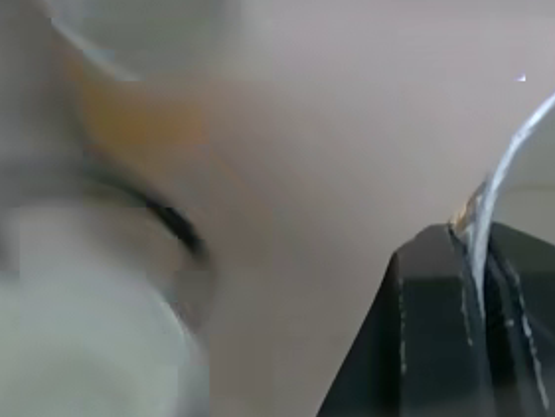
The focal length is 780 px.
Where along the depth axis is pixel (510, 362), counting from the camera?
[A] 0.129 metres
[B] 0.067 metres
[B] 0.067 metres
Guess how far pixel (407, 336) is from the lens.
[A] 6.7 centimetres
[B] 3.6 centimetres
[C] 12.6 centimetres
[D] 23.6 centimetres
[A] 6.7 centimetres
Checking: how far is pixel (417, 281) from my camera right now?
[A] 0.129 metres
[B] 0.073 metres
[B] 0.073 metres
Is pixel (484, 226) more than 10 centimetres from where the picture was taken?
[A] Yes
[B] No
[B] No
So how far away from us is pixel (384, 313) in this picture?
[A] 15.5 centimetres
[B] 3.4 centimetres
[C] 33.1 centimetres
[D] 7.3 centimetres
[D] 7.3 centimetres
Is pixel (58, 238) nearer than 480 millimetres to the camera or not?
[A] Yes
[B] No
[A] Yes
